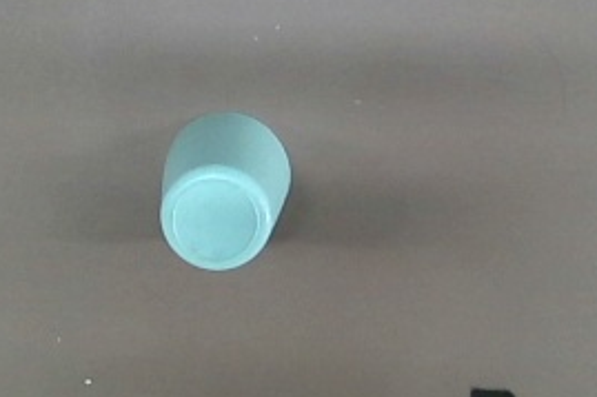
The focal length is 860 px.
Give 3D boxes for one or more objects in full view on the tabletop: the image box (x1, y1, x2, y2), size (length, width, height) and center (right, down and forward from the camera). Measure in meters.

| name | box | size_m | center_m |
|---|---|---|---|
| light blue cup | [160, 113, 291, 271] | [0.064, 0.063, 0.087] | [-0.037, -0.008, 0.475] |

